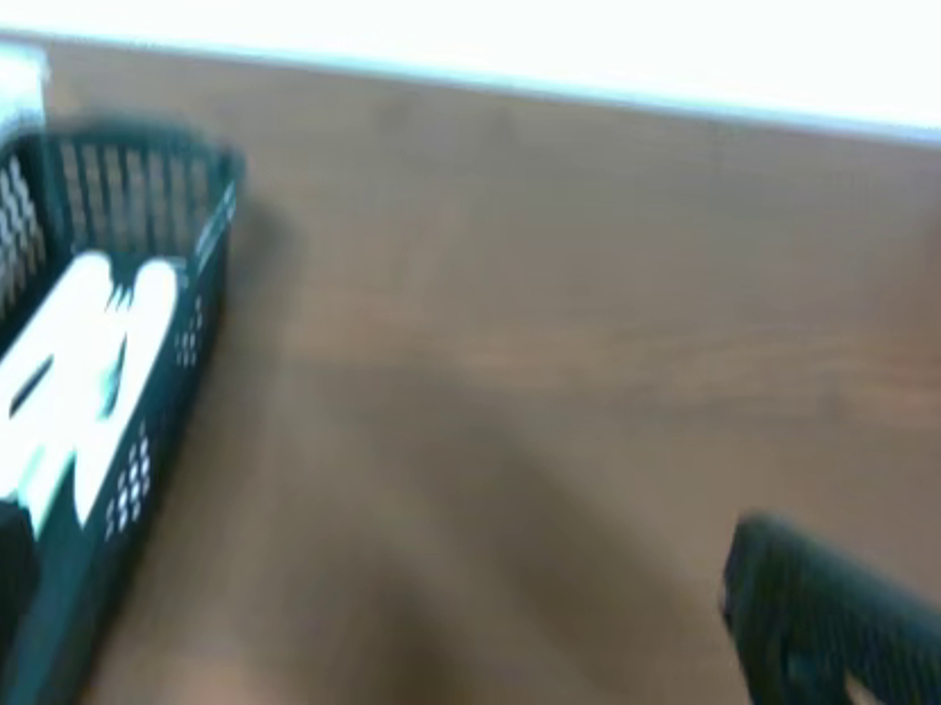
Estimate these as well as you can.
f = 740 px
[request] Before grasping the basket at (121, 187), does the gripper need to go left? (Y/N)
[reply] Y
